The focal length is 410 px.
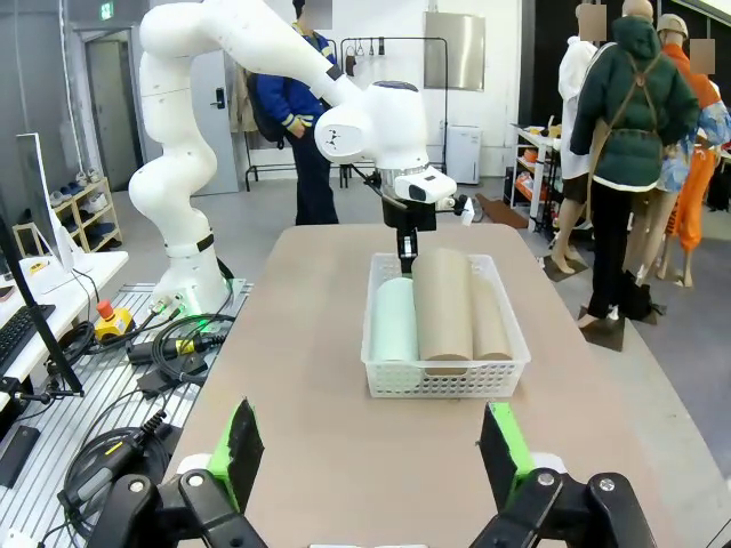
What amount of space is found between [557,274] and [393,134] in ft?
7.094

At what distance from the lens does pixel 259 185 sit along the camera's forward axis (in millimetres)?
3969

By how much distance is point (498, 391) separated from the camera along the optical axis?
1.711 feet

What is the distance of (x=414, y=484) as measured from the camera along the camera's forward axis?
423mm

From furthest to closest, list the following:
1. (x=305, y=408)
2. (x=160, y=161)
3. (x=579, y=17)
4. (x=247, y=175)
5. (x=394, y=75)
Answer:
(x=247, y=175) > (x=394, y=75) > (x=579, y=17) > (x=160, y=161) > (x=305, y=408)

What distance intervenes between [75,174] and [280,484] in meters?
3.576

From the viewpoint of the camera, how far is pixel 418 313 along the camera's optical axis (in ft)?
1.764

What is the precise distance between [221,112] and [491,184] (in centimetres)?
264.9

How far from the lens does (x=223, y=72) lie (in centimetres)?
319.3

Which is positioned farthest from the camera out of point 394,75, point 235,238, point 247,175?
point 247,175

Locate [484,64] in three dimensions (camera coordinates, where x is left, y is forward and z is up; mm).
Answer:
(-1068, 3405, 2089)

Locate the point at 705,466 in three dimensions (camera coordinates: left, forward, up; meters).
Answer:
(-1.327, 1.138, -0.715)

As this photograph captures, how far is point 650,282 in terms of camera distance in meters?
2.281

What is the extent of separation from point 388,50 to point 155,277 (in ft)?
9.108

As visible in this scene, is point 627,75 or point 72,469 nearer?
point 72,469

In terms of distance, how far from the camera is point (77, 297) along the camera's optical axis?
36.35 inches

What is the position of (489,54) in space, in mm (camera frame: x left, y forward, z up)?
(-1111, 3360, 2186)

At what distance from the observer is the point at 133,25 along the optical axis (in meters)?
2.819

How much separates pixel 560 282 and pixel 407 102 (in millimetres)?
2109

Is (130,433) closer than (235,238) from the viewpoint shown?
Yes

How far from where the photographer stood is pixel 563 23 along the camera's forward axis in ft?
10.020

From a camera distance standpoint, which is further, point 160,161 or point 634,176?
point 634,176

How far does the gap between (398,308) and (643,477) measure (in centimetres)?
39.9
